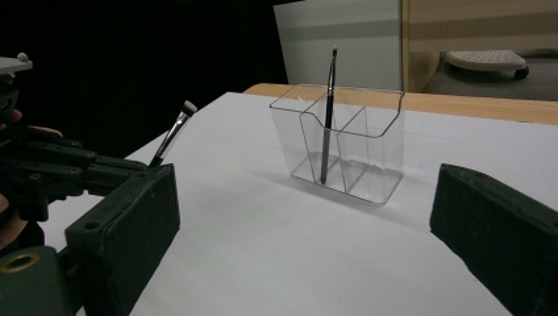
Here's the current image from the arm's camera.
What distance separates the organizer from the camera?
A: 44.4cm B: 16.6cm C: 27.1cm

C

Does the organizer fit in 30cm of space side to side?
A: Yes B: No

A

